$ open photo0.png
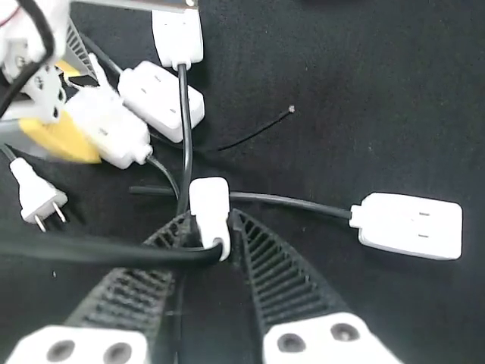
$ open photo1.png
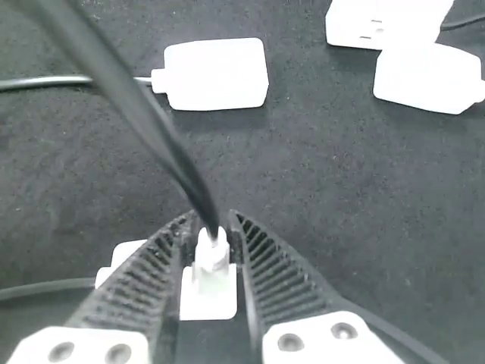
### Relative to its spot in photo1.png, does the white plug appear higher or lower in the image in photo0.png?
lower

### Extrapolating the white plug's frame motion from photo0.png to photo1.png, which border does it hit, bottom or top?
top

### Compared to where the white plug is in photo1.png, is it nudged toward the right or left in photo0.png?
right

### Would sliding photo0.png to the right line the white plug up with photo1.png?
no

